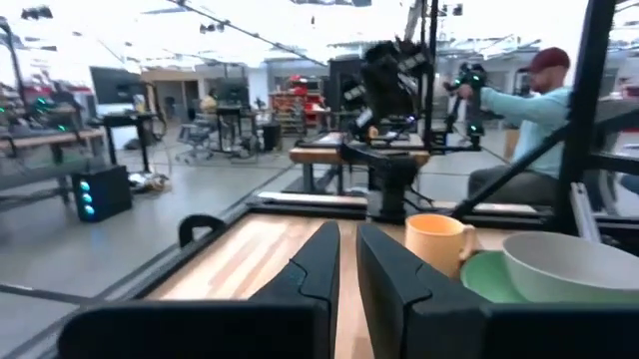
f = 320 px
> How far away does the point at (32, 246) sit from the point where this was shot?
Roughly 2.60 meters
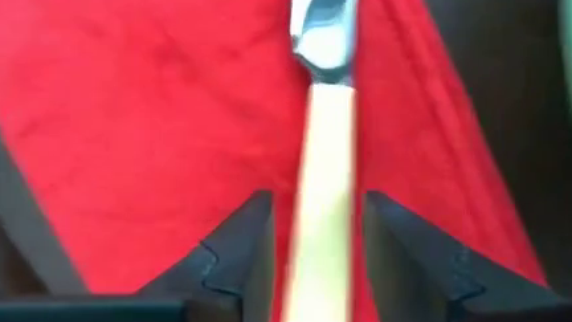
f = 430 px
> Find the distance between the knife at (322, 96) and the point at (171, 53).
Roughly 0.04 meters
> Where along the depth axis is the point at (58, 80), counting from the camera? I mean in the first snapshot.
Roughly 4.01 meters
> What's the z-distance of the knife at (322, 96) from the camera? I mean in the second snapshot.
Roughly 0.11 meters
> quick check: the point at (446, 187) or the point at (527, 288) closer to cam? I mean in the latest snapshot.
The point at (527, 288)
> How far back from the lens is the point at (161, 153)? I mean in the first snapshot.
Roughly 5.21 meters
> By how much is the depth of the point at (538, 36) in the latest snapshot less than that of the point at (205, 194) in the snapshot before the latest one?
3.75 meters
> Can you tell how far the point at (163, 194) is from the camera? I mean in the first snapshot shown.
Roughly 3.89 meters
